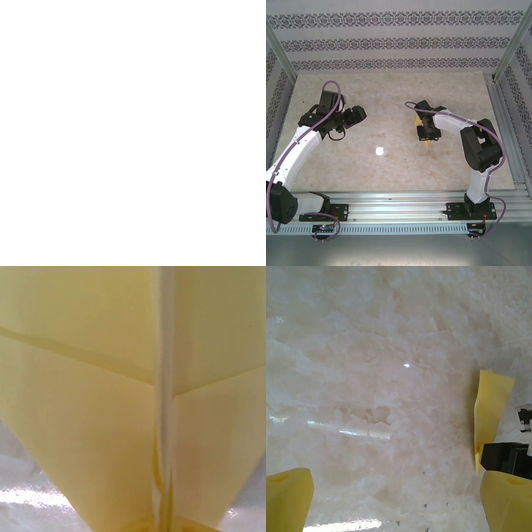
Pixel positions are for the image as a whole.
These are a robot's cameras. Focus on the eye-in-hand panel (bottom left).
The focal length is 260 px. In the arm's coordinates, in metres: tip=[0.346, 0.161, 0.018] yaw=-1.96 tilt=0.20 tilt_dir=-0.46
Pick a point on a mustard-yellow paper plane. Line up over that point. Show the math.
Mustard-yellow paper plane: at (85, 400)
Going straight down, the gripper lands at: (166, 514)
Error right in the picture ≈ -0.027 m
Error up in the picture ≈ 0.045 m
Picture right, in the arm's axes = (cos(yaw), sin(yaw)) = (cos(-1.96), sin(-1.96)) = (-0.379, -0.925)
Picture up, in the arm's axes = (-sin(yaw), cos(yaw)) = (0.925, -0.379)
Move = error right * picture right + error up * picture up = -0.027 * (-0.379, -0.925) + 0.045 * (0.925, -0.379) = (0.052, 0.008) m
Target = tip + move = (0.346, 0.161) + (0.052, 0.008) = (0.398, 0.169) m
Distance to move = sqrt(0.052^2 + 0.008^2) = 0.053 m
Lined up to begin with (within 0.02 m)? 0.053 >= 0.02, so no
